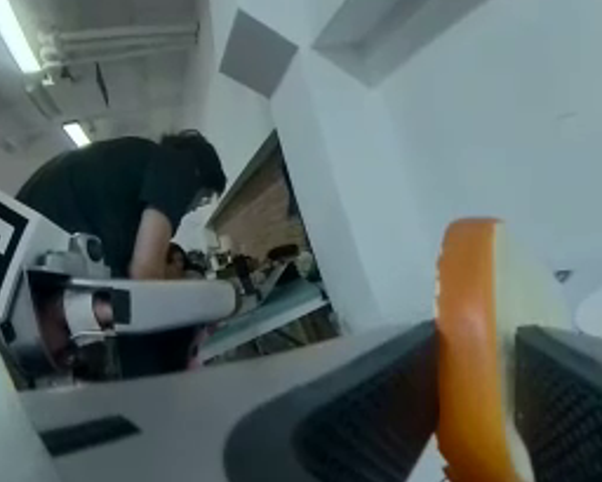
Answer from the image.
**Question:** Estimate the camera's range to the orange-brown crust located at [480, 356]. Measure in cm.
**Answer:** 10.1

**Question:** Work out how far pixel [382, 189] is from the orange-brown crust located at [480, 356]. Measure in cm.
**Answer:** 91.5

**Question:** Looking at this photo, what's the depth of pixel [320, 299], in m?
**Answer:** 1.389

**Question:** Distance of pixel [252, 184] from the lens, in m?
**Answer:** 2.835

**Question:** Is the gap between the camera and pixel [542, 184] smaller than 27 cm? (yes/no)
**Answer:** No

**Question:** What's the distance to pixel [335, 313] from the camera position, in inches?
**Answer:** 53.0

